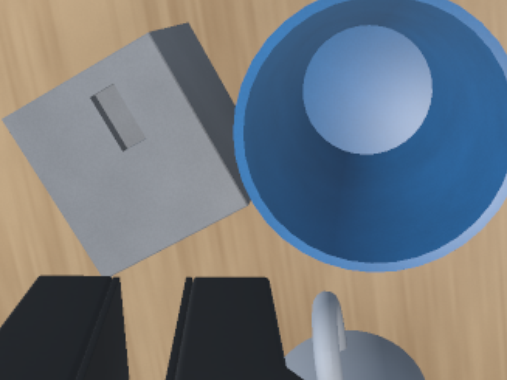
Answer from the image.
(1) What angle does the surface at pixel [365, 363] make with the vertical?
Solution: 3°.
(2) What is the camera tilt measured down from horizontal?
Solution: 74°.
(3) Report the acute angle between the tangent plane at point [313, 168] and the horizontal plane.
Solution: 83°.
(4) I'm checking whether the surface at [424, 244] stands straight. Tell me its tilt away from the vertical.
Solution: 8°.
